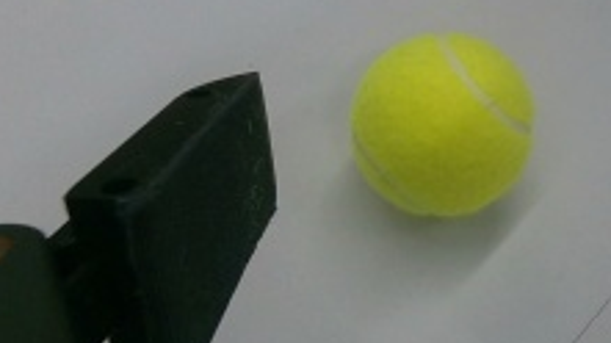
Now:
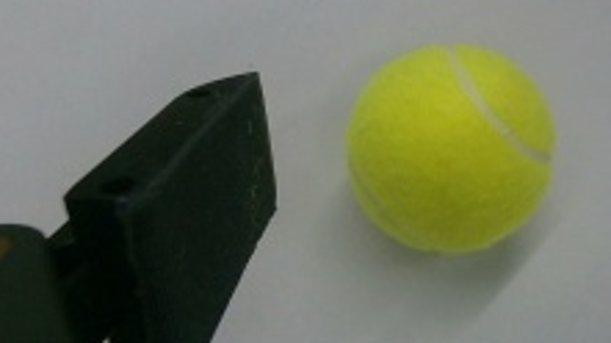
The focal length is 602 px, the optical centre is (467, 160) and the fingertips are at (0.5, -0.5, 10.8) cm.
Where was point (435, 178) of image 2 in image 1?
[428, 142]
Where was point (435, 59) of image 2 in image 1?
[426, 43]
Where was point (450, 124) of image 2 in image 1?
[440, 95]
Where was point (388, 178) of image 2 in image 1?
[387, 145]
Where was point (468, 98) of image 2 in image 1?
[455, 73]
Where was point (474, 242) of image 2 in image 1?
[464, 204]
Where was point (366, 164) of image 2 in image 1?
[367, 134]
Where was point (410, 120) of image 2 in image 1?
[405, 93]
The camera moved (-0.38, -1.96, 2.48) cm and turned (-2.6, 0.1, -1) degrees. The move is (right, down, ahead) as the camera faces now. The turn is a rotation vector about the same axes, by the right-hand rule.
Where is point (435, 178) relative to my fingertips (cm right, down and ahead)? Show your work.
Same point in image 1: (428, 142)
Lens distortion: small
With the camera's turn undone = (428, 142) rotated by (2.6, -0.1, 1) degrees = (427, 114)
Shift in y = 114 − 178 = -64 px
Pixels from centre = 114 − 160 = -46 px
Depth = (focal length × move down − pixels from centre × move ahead) / shift = (602 × (-1.96) − (-46) × 2.48) / (-64) = (-1179.92 − (-114.08)) / (-64) = -1065.84 / (-64) = 16.7 cm
Right of the camera = (x − centre x) × depth / focal length = (435 − 467) × 16.7 / 602 = -0.9 cm
Down from the camera = (y − centre y) × depth / focal length = (178 − 160) × 16.7 / 602 = 0.5 cm
Offset = (right, down, depth) − fingertips = (-0.9, 0.5, 16.7) − (0.5, -0.5, 10.8) = (-1.4, 1.0, 5.9) cm
If I closed now, would that point be between the fingertips? no
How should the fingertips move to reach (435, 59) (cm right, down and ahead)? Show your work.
Same point in image 1: (426, 43)
Lens distortion: small
With the camera's turn undone = (426, 43) rotated by (2.6, -0.1, 1) degrees = (427, 14)
Shift in y = 14 − 59 = -45 px
Pixels from centre = 14 − 160 = -146 px
Depth = (focal length × move down − pixels from centre × move ahead) / shift = (602 × (-1.96) − (-146) × 2.48) / (-45) = (-1179.92 − (-362.08)) / (-45) = -817.84 / (-45) = 18.2 cm
Right of the camera = (x − centre x) × depth / focal length = (435 − 467) × 18.2 / 602 = -1.0 cm
Down from the camera = (y − centre y) × depth / focal length = (59 − 160) × 18.2 / 602 = -3.1 cm
Offset = (right, down, depth) − fingertips = (-1.0, -3.1, 18.2) − (0.5, -0.5, 10.8) = (-1.5, -2.6, 7.4) cm
If I closed now, would that point be between the fingertips? no
